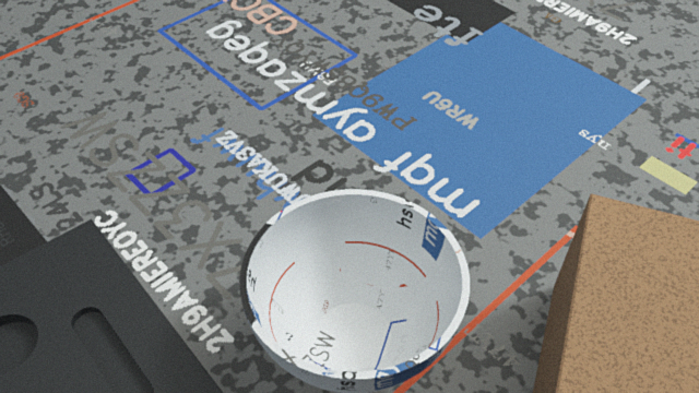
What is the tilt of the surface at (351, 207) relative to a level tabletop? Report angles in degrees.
80

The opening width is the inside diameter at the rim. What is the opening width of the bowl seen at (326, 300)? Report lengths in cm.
8.7

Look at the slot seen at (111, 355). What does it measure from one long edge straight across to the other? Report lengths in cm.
1.4

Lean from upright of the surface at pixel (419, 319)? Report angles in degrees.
39

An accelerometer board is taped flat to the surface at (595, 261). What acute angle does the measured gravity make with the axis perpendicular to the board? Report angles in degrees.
0

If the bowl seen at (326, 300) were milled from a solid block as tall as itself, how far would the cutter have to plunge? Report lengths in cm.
4.8

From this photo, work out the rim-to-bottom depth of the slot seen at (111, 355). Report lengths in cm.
0.4

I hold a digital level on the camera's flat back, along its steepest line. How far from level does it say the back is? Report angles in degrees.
42

